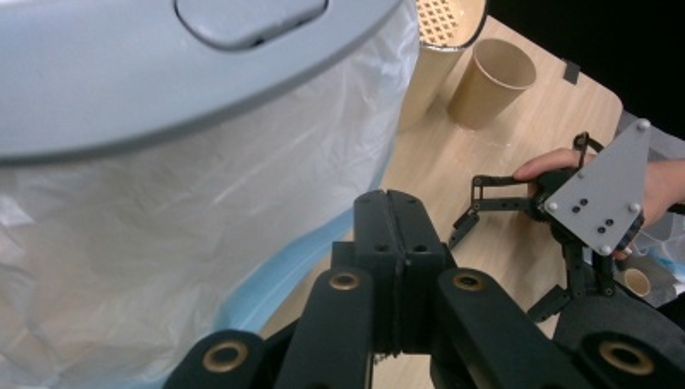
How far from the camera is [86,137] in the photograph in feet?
0.24

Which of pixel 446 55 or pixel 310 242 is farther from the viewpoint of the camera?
pixel 446 55

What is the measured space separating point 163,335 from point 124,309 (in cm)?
1.8

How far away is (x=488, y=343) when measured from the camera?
0.06 m

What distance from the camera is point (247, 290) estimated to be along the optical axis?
5.75 inches

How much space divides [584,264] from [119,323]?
0.34 metres

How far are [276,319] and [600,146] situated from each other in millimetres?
305

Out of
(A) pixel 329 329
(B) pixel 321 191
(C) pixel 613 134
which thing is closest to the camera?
(A) pixel 329 329

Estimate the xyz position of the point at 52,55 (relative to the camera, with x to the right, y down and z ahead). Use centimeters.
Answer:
(-5.9, -2.8, 7.7)

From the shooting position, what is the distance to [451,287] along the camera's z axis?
7.0cm

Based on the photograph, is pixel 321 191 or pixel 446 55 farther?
pixel 446 55

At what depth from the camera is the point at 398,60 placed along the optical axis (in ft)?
0.43

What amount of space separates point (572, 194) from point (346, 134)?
8.03 inches

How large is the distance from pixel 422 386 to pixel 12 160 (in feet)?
1.00

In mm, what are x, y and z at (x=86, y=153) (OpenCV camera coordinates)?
(-51, -8, 75)

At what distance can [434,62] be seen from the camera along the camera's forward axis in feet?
1.01

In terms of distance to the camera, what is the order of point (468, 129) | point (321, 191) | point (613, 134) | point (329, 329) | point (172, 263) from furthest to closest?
point (613, 134) → point (468, 129) → point (321, 191) → point (172, 263) → point (329, 329)

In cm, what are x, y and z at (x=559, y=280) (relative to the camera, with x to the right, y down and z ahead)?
(21.8, 8.6, 36.6)

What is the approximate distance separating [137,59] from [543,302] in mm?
361

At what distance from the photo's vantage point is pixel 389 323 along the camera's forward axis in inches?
3.19

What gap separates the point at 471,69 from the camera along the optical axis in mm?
381

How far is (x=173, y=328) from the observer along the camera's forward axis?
0.12 meters

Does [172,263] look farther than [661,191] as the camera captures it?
No
